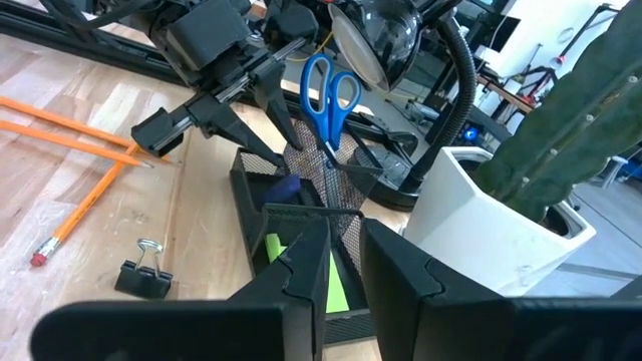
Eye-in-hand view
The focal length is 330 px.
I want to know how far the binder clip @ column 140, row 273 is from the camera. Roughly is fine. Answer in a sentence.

It's about 21 centimeters away.

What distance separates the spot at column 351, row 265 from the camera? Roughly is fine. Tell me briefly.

Maybe 32 centimeters.

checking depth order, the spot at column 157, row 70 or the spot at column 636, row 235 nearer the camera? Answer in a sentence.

It's the spot at column 157, row 70.

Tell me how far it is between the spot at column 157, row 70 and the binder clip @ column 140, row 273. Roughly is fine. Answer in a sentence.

It's about 36 centimeters.

